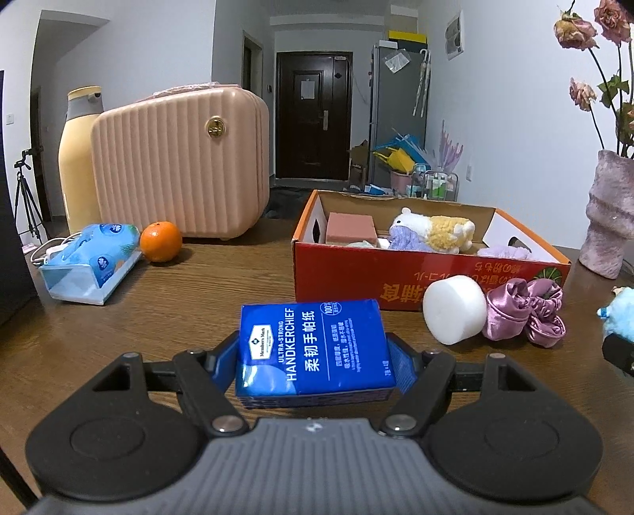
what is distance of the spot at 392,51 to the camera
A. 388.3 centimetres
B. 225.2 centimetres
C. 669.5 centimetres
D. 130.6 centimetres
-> B
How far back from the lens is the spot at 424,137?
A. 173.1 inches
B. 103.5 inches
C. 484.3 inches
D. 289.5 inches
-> B
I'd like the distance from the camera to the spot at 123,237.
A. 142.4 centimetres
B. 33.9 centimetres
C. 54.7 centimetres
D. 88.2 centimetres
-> B
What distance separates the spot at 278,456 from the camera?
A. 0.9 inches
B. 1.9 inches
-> B
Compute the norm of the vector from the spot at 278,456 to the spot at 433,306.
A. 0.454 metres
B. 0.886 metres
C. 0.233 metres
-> C
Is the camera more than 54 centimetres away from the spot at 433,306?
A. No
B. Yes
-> A
